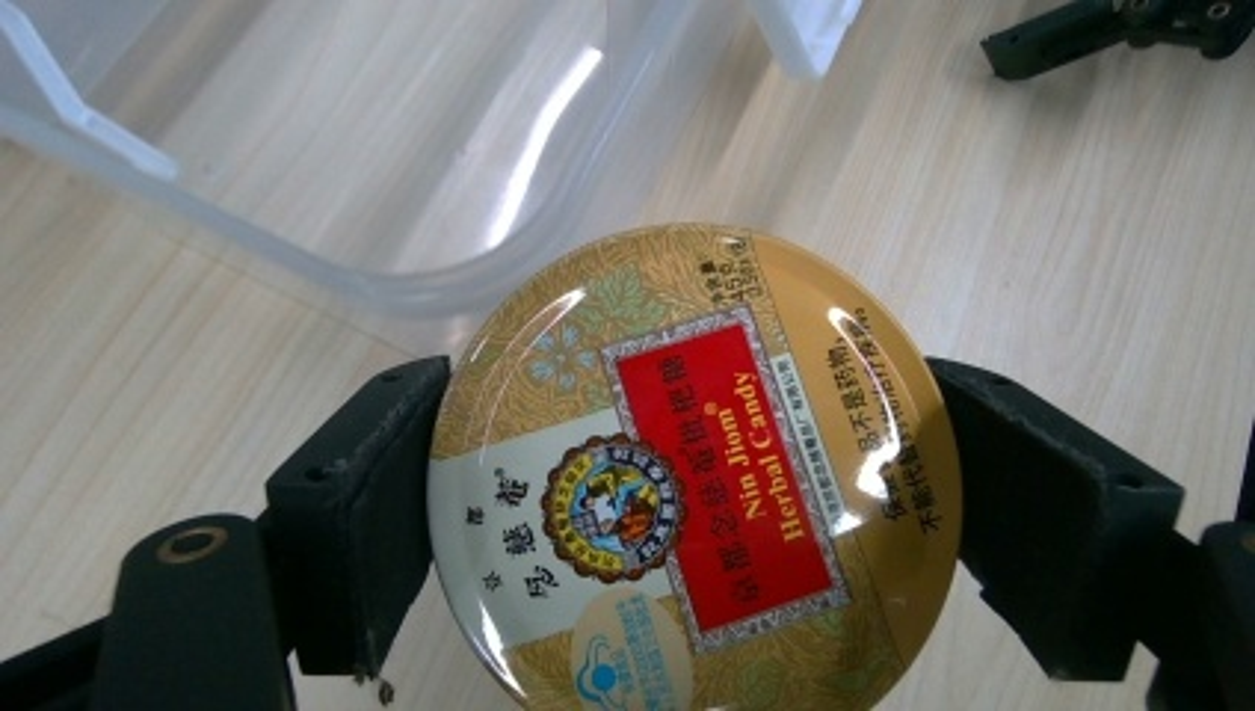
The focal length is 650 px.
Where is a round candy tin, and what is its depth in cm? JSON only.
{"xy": [700, 496], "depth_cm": 7.9}
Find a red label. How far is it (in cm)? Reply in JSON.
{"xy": [694, 389], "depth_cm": 8.0}
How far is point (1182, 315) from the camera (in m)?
0.234
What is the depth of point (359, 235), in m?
0.233
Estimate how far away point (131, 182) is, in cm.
23.5
